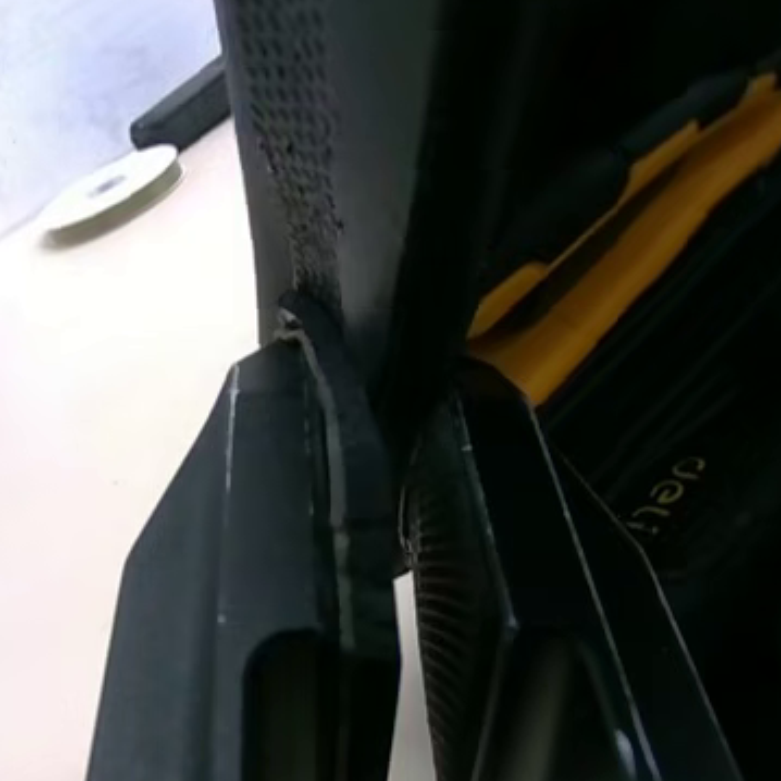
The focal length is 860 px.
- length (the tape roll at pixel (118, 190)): 10.3 centimeters.
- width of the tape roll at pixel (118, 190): 3.7 centimeters.
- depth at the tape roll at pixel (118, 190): 57.5 centimeters.
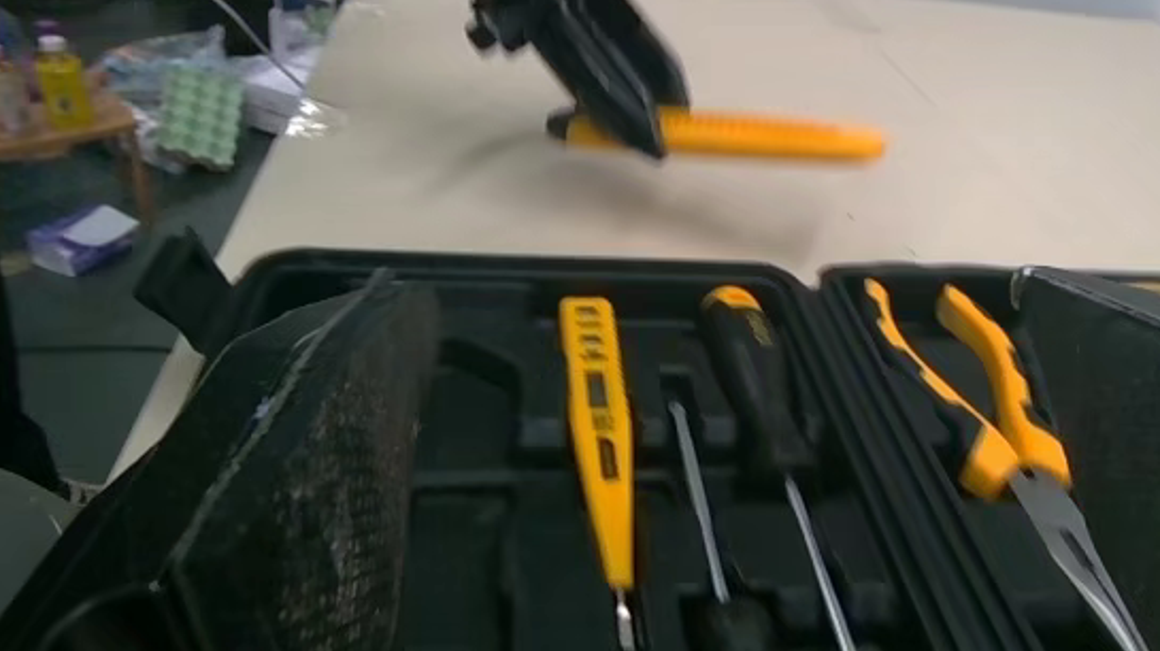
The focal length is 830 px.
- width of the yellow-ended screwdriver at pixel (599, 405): 1.4 centimeters.
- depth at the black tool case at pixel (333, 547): 6.5 centimeters.
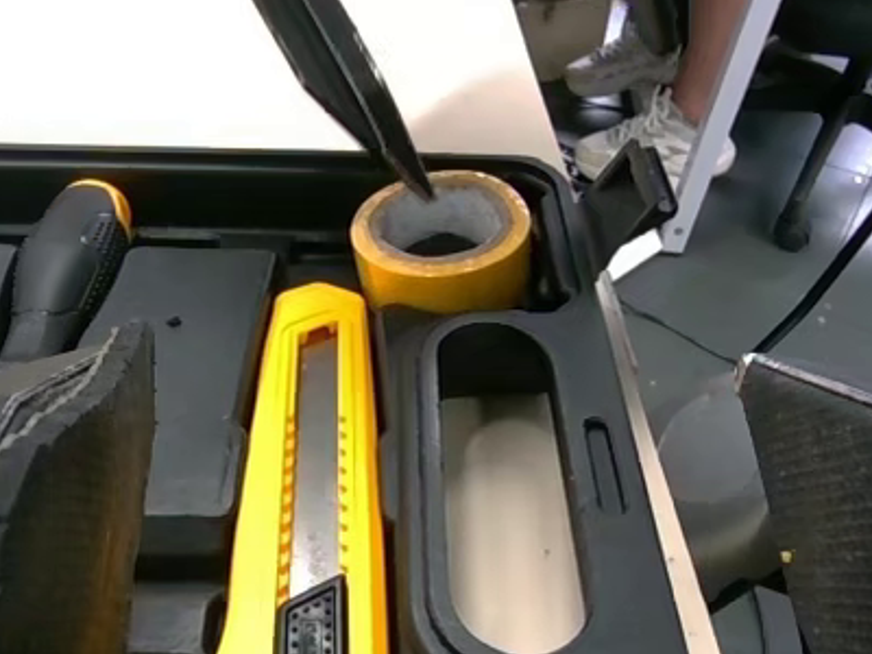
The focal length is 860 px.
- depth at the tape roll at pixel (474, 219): 23.5 centimeters.
